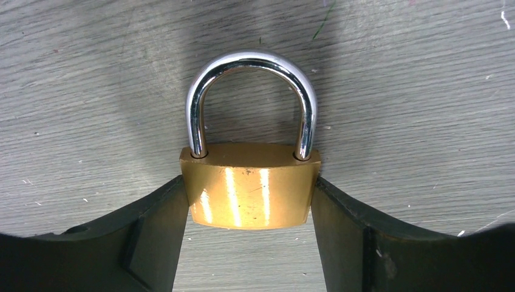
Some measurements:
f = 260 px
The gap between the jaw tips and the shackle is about 7.3 cm.
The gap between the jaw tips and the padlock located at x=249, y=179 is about 3.1 cm.
